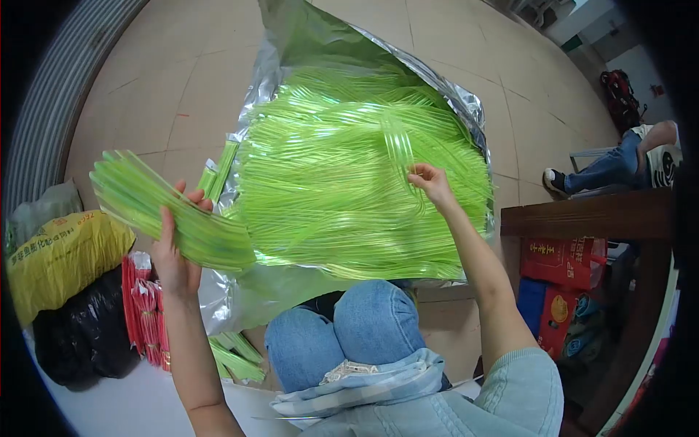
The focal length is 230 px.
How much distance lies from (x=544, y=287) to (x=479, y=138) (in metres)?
0.63

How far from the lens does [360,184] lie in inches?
22.18

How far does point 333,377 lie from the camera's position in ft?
0.83

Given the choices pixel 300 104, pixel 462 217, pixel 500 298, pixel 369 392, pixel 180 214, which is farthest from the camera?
pixel 300 104

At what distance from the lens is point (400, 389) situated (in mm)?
220

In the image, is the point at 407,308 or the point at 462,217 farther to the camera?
the point at 462,217

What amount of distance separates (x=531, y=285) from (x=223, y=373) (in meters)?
1.28

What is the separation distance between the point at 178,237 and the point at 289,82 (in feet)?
2.27

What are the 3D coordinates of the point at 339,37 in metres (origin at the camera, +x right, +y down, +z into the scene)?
(-0.022, -0.599, 0.561)

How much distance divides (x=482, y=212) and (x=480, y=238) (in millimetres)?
332

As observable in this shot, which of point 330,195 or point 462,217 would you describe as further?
point 330,195

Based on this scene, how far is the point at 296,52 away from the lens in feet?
2.06

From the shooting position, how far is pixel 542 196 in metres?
0.76

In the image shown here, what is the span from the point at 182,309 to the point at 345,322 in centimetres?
21.5

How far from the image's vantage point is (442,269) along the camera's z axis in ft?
1.97

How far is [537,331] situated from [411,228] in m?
0.71

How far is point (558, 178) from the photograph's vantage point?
2.372ft

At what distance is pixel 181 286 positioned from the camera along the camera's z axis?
0.20m

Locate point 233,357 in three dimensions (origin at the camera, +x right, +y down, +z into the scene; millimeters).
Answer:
(-418, 519, 639)

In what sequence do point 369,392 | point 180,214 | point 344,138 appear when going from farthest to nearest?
1. point 344,138
2. point 369,392
3. point 180,214

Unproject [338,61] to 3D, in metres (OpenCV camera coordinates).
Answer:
(-0.026, -0.567, 0.665)

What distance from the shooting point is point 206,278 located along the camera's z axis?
0.53 meters

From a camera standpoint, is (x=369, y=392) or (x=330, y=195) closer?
(x=369, y=392)
